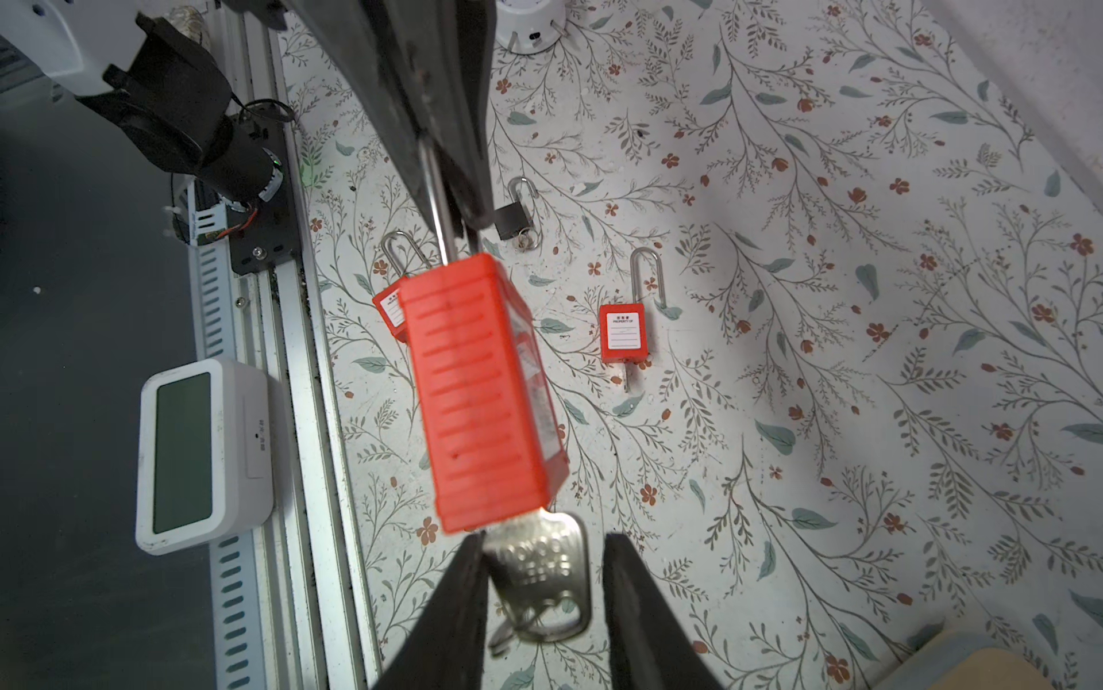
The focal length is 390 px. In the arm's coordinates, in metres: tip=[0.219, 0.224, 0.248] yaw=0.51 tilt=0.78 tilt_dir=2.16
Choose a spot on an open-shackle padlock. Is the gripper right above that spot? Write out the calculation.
Open-shackle padlock: pixel (511, 217)
Spot straight below the gripper: (543, 554)
Gap right in the image ≈ -0.050 m
Gap up in the image ≈ 0.239 m
Image right, in the arm's axes = (cos(yaw), sin(yaw)) = (cos(0.51), sin(0.51)) = (0.873, 0.488)
Image up, in the arm's axes = (-sin(yaw), cos(yaw)) = (-0.488, 0.873)
Move = gap right · image right + gap up · image up = -0.050 · (0.873, 0.488) + 0.239 · (-0.488, 0.873) = (-0.160, 0.184) m
New position = tip + move = (0.219, 0.224) + (-0.160, 0.184) = (0.059, 0.408) m
Length of the move = √((-0.160)² + 0.184²) = 0.244 m
Lined up (within 0.02 m)? 0.244 ≥ 0.02, so no
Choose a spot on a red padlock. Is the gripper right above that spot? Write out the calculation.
Red padlock: pixel (385, 300)
Spot straight below the gripper: (543, 554)
Gap right in the image ≈ -0.165 m
Gap up in the image ≈ 0.159 m
Image right, in the arm's axes = (cos(yaw), sin(yaw)) = (cos(0.51), sin(0.51)) = (0.873, 0.488)
Image up, in the arm's axes = (-sin(yaw), cos(yaw)) = (-0.488, 0.873)
Move = gap right · image right + gap up · image up = -0.165 · (0.873, 0.488) + 0.159 · (-0.488, 0.873) = (-0.222, 0.058) m
New position = tip + move = (0.219, 0.224) + (-0.222, 0.058) = (-0.003, 0.282) m
Length of the move = √((-0.222)² + 0.058²) = 0.229 m
Lined up (within 0.02 m)? 0.229 ≥ 0.02, so no
